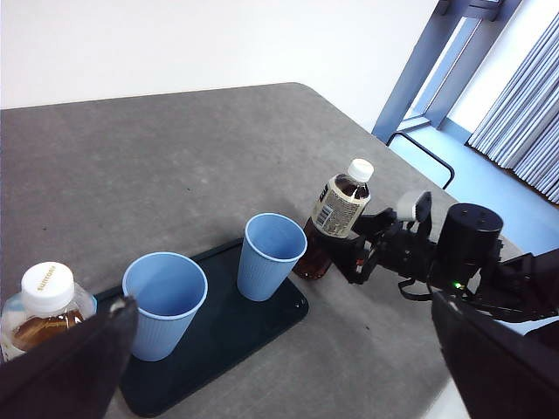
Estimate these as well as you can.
Q: is the cups near x=164, y=292 closer than 100 cm to the camera
A: Yes
B: No
A: A
Q: Which of these two is further from the camera: the surface at x=183, y=17, the surface at x=58, y=202?
A: the surface at x=58, y=202
B: the surface at x=183, y=17
A: B
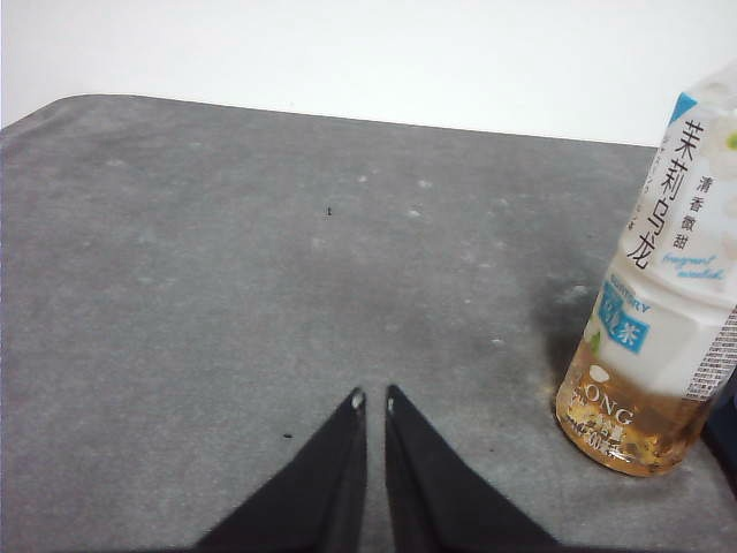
Q: is the jasmine bottle near x=656, y=312 closer than 14 cm to the camera
A: No
B: Yes
A: A
Q: Which of these two is further from the camera: the surface at x=577, y=328, the surface at x=675, y=148?
A: the surface at x=675, y=148
B: the surface at x=577, y=328
A: B
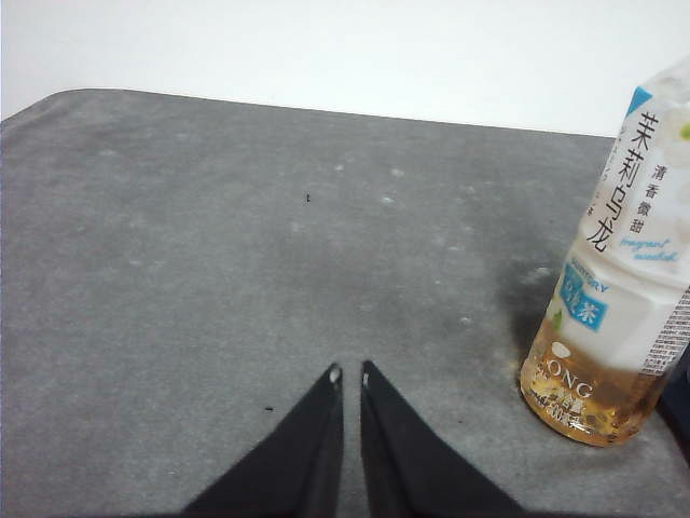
Q: is the surface at x=184, y=298 closer than 80 cm to the camera
A: Yes
B: No
A: A
Q: Which of these two is further from the camera: the pale bottle near x=615, y=290, the surface at x=658, y=48?
A: the pale bottle near x=615, y=290
B: the surface at x=658, y=48
A: B
